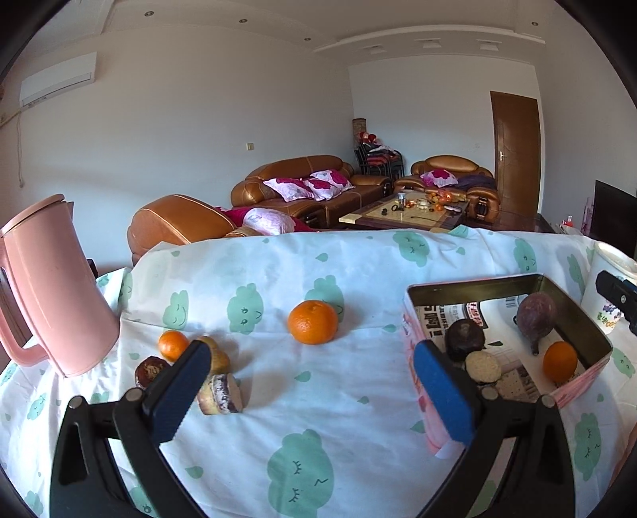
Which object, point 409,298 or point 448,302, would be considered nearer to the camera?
point 409,298

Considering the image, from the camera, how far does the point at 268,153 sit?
2772mm

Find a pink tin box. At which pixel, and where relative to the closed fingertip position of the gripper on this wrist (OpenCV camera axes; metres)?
(414,330), offset (0.082, 0.011, 0.046)

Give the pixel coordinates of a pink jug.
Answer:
(52, 287)

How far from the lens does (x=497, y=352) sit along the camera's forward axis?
0.571 ft

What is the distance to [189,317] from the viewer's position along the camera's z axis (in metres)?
0.274

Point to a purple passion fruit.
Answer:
(536, 312)

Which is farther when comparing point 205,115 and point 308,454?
point 205,115

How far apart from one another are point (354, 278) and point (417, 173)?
3906 millimetres

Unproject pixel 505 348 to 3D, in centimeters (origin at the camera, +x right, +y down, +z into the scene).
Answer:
(19.1, 7.5, 17.5)

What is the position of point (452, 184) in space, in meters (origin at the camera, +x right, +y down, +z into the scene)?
(1.985, -1.239, 2.843)

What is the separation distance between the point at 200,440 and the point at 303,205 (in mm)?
2124

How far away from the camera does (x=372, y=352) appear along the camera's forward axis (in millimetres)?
212

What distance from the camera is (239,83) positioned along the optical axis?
214.5 centimetres

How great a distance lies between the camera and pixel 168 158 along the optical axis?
1.847 meters

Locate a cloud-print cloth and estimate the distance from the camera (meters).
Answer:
[303, 458], 0.129 meters

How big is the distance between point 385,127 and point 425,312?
4.624m

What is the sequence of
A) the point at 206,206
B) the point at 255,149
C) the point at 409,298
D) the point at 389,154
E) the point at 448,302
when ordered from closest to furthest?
the point at 409,298 → the point at 448,302 → the point at 206,206 → the point at 255,149 → the point at 389,154

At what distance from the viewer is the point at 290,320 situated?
0.753 ft

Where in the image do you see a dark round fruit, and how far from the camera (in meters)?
(464, 338), 0.175 meters

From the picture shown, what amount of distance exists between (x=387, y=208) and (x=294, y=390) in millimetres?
1854

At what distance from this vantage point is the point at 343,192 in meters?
2.817

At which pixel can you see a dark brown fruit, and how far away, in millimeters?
(149,370), 173 millimeters
